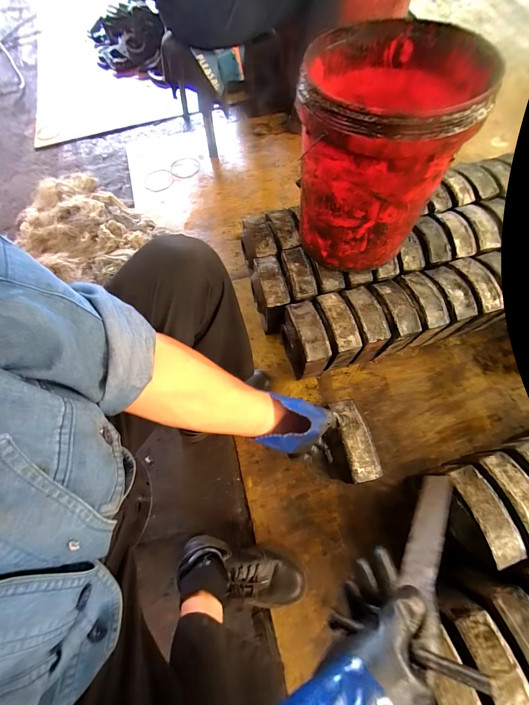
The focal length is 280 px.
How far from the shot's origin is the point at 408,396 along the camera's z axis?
0.768 metres

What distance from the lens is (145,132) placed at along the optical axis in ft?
4.151

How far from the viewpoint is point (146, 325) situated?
29.3 cm

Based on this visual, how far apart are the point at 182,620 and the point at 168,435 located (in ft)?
1.249

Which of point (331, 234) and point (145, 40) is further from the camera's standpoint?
point (145, 40)

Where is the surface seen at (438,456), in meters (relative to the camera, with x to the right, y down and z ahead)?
(0.445, 0.265, 0.703)

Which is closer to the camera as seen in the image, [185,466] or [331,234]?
[331,234]

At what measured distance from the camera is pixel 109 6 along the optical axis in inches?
59.82

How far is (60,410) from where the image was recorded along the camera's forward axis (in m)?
0.203

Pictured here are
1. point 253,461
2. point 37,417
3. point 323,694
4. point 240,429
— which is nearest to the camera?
point 37,417

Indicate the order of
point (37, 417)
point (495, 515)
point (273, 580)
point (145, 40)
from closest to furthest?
point (37, 417)
point (495, 515)
point (273, 580)
point (145, 40)

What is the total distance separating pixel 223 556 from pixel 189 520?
14.0 centimetres

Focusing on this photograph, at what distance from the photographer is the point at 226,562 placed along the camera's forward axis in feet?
1.826

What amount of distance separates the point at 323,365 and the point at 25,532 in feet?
1.990

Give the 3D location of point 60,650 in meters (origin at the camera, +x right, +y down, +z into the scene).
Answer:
(-0.187, 0.273, 0.252)

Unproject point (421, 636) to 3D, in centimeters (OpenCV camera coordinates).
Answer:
(15.3, 27.6, 26.8)

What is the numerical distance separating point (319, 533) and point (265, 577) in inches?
6.13

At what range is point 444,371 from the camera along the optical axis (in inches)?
31.29

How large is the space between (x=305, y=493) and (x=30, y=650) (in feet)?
1.878

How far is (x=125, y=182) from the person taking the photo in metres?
1.155

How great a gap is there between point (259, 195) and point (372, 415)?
91.8cm

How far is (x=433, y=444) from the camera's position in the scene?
71.5 cm

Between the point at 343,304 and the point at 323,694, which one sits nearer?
the point at 323,694
